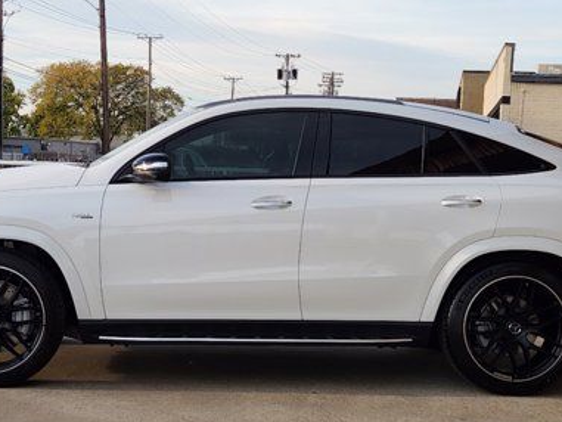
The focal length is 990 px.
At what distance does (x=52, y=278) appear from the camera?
571 centimetres

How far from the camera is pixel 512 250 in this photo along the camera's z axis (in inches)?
224

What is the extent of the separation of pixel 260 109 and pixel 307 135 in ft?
1.05

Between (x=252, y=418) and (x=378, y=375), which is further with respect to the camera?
(x=378, y=375)

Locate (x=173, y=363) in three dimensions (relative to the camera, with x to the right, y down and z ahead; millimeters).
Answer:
(-721, 1022, 6627)

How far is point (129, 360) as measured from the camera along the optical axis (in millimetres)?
6699

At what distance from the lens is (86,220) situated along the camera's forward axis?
223 inches

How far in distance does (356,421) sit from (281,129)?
1.78 meters

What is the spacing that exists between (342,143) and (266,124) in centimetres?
47

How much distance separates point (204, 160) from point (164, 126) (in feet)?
1.15

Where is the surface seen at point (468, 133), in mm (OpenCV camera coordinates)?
(1109, -458, 5911)

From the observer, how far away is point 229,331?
5.70m

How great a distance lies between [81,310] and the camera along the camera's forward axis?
5.70 meters

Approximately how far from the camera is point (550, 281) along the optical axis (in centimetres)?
570

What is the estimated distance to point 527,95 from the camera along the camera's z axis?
29.5 m

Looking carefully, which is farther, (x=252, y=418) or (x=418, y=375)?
(x=418, y=375)

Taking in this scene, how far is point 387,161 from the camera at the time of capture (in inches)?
230

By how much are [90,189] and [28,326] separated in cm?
87

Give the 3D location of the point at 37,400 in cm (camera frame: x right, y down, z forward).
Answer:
(-136, 106, 550)

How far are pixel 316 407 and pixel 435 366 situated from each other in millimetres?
1494
